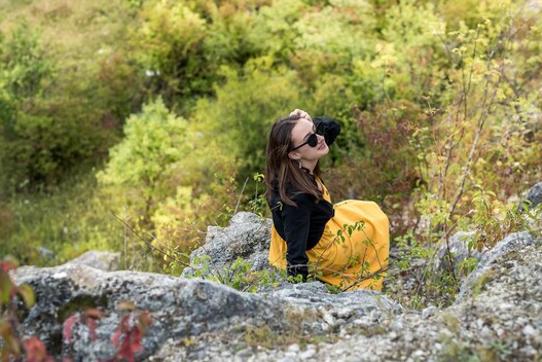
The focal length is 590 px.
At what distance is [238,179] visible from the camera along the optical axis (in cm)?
911

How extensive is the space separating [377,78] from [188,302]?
23.9 feet

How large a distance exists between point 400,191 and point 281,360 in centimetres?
460

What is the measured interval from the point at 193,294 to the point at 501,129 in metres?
5.46

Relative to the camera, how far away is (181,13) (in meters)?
13.0

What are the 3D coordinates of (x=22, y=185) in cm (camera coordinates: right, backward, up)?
(-492, -1178, -9)

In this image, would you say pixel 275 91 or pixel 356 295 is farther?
pixel 275 91

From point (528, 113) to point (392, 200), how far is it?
2.32 metres

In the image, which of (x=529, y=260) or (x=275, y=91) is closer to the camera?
(x=529, y=260)

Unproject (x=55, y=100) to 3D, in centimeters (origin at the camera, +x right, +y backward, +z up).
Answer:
(-440, -1214, 164)

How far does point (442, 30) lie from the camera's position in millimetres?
5295

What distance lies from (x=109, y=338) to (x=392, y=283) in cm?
258

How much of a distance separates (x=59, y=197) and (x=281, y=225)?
30.0 ft

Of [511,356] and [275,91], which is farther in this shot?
[275,91]

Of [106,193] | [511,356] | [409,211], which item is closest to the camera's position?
[511,356]

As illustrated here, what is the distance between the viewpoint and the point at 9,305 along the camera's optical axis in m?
2.13

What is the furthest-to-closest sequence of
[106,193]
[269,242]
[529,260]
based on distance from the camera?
[106,193]
[269,242]
[529,260]

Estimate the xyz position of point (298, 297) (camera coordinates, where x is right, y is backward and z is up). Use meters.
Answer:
(0.14, -2.93, -0.58)

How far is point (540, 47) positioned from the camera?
891 cm

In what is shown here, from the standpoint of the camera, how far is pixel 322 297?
9.70 feet

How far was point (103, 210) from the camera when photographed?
1079 centimetres

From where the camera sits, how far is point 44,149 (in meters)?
12.0

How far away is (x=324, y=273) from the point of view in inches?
146
